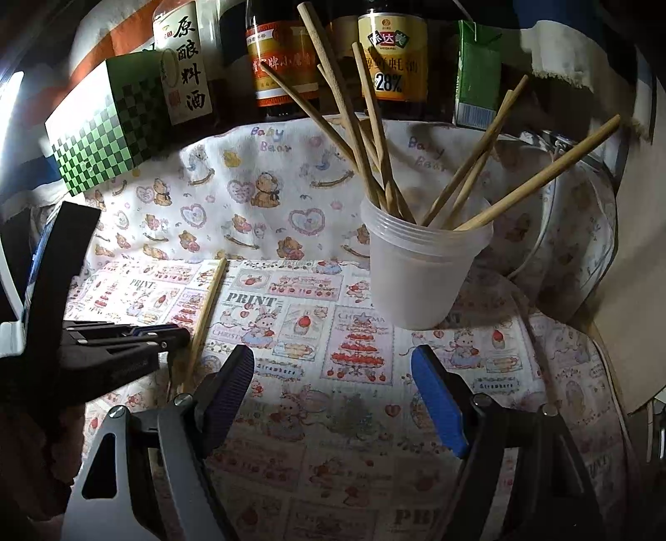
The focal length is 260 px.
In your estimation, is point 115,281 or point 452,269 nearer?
point 452,269

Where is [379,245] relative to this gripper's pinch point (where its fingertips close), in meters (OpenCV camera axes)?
(0.029, -0.059, 0.035)

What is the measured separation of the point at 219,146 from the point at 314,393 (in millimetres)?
222

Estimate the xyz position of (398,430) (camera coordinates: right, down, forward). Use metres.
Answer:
(0.044, 0.100, 0.146)

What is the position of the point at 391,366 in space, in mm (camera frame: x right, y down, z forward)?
(44, 65, 183)

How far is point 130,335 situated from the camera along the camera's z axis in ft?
0.511

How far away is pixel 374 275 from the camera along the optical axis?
20.3 centimetres

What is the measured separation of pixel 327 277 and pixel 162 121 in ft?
0.848

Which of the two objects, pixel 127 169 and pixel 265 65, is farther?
pixel 127 169

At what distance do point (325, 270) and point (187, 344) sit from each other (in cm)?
15.7

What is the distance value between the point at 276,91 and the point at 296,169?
7.8 cm

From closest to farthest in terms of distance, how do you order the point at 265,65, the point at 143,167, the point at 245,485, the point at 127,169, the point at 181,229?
1. the point at 245,485
2. the point at 265,65
3. the point at 127,169
4. the point at 143,167
5. the point at 181,229

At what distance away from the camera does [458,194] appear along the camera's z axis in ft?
0.581

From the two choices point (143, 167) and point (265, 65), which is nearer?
point (265, 65)

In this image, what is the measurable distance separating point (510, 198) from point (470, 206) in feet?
0.184

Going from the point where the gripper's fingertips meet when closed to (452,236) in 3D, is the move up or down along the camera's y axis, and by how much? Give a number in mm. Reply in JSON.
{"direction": "up", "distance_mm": 62}

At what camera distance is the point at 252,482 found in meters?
0.121

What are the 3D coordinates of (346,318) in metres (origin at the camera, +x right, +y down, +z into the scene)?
(0.012, 0.033, 0.219)

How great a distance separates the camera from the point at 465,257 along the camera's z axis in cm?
14.3

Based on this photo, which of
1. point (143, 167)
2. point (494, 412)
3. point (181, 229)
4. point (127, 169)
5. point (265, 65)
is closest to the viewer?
point (494, 412)

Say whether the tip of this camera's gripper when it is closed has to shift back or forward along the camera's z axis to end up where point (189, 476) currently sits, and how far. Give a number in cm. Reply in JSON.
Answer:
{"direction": "back", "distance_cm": 8.8}

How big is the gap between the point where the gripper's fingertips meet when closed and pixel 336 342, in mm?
74

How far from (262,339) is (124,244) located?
28.1cm

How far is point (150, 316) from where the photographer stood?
0.746 ft

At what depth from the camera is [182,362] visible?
188 mm

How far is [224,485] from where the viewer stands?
0.117 meters

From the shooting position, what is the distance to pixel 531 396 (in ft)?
0.457
